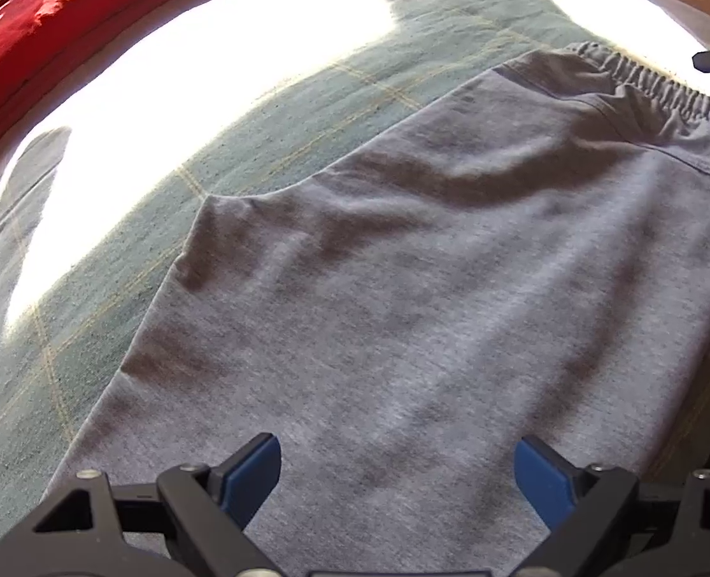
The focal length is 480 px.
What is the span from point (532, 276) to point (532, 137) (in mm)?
101

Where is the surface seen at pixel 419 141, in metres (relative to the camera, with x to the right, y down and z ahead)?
(0.039, -0.093, 0.288)

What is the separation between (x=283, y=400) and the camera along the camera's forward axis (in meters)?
0.230

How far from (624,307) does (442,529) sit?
0.141m

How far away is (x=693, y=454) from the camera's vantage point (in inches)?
7.46

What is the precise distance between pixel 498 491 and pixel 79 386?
25.4 cm

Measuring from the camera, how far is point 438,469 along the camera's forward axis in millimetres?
193

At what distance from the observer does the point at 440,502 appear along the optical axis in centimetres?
18.6

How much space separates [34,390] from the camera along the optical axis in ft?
0.897

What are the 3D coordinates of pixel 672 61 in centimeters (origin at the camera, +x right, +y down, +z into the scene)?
(29.3, -22.7, 34.1)

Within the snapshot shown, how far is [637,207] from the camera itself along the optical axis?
0.237 metres

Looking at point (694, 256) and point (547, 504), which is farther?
point (694, 256)

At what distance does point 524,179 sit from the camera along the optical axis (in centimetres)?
26.3

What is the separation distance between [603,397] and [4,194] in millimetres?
610

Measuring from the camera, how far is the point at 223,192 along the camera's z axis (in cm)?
32.2

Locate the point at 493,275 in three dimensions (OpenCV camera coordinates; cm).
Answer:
(7.0, -0.7, 23.7)

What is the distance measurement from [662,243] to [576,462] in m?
0.136

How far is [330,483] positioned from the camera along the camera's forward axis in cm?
20.2

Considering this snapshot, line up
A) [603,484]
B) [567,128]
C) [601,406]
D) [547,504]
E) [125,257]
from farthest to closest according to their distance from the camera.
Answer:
1. [125,257]
2. [567,128]
3. [601,406]
4. [547,504]
5. [603,484]

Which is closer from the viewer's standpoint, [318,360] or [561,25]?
[318,360]

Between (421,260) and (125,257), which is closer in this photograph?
(421,260)

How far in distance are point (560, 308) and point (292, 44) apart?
0.373 m

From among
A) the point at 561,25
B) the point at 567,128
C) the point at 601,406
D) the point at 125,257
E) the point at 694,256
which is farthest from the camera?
the point at 561,25
